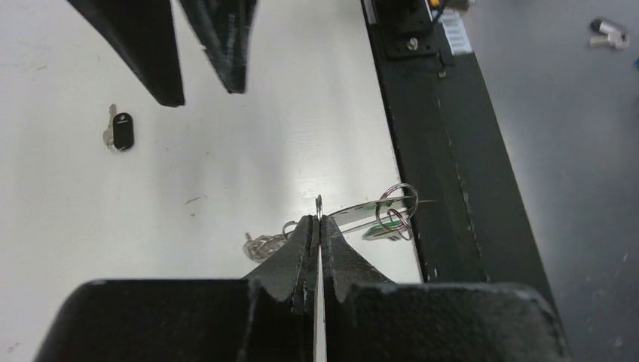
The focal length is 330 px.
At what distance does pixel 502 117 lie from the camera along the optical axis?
0.40 metres

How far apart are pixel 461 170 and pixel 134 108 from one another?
0.40m

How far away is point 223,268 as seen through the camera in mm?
341

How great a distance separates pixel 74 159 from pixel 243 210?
207mm

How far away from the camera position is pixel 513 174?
37.8 cm

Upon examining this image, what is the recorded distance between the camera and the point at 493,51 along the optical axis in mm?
427

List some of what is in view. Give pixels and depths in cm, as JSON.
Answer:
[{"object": "black key", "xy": [122, 130], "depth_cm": 37.8}]

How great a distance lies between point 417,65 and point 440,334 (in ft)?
1.42

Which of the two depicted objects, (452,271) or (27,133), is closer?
(452,271)

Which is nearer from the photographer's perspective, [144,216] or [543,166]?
[144,216]

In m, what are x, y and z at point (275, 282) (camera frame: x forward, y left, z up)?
(0.075, 0.011, -0.023)

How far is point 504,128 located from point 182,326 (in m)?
0.44

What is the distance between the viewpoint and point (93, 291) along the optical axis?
33 mm

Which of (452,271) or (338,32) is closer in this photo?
(452,271)

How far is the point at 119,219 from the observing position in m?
0.35

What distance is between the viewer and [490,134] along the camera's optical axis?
392 mm

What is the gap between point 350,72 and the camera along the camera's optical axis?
0.41 m

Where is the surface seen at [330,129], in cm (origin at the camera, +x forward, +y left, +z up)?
(38.9, -0.8, 6.4)
